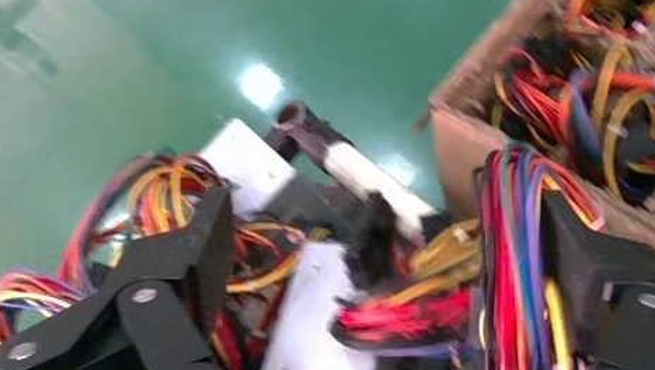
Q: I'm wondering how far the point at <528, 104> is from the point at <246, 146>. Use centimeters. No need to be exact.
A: approx 18 centimeters
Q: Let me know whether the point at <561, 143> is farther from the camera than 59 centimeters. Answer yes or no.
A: No
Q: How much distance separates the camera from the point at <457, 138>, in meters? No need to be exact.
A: Roughly 0.37 meters.
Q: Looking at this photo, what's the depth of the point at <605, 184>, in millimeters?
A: 313 millimeters, roughly.
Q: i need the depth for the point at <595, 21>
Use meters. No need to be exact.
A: It's about 0.39 meters away.
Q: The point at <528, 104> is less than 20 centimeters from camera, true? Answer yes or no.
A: No
